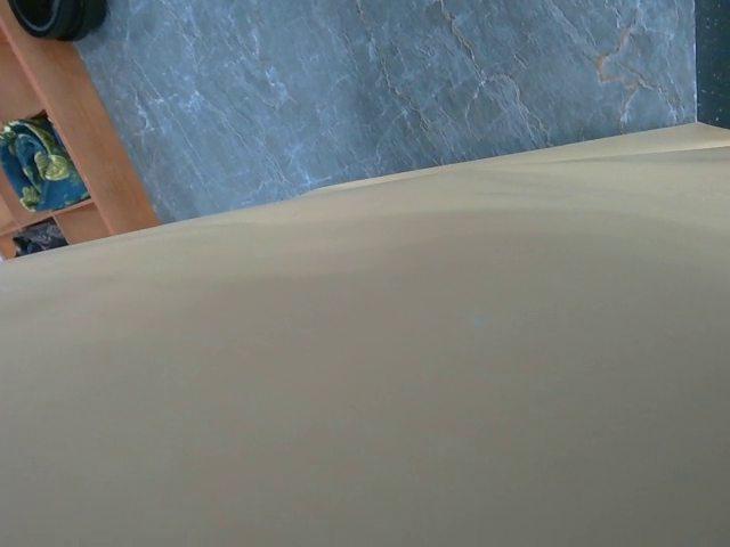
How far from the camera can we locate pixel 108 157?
0.418 meters

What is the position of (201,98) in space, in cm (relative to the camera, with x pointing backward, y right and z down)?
(-36.0, -13.8, -14.3)

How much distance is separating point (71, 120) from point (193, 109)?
121 mm

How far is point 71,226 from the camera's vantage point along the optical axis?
1.520 ft

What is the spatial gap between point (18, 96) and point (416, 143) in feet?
1.359

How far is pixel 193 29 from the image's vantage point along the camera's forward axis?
0.334 metres

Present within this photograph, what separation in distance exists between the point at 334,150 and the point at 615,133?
0.180 m

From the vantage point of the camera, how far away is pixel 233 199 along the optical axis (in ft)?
1.288

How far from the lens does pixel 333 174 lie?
334 millimetres

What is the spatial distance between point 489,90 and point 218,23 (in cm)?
20.6

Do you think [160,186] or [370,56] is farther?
[160,186]

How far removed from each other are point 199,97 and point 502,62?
242 millimetres

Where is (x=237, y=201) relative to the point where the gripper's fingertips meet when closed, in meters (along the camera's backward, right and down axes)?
(-0.241, -0.115, -0.083)

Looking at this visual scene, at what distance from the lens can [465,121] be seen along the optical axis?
10.73 inches

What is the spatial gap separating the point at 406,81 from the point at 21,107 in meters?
0.404

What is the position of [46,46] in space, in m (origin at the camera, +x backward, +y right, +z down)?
(-0.382, -0.280, -0.198)

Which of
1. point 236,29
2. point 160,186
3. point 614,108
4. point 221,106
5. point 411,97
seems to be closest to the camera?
point 614,108

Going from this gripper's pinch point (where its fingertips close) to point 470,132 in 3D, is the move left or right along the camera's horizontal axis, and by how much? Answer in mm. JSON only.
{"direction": "right", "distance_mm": 63}

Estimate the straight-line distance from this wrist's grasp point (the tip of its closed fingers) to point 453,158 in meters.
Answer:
0.174

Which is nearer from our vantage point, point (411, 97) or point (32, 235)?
point (411, 97)

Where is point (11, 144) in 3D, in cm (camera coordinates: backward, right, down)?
(-41.0, -33.4, -12.2)

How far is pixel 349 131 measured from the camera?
31.2cm

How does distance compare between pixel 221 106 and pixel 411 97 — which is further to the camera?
pixel 221 106

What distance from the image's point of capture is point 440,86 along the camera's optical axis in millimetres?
271

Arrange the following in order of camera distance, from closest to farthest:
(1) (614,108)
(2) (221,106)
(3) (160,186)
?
1. (1) (614,108)
2. (2) (221,106)
3. (3) (160,186)

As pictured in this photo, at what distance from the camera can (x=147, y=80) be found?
0.378 metres
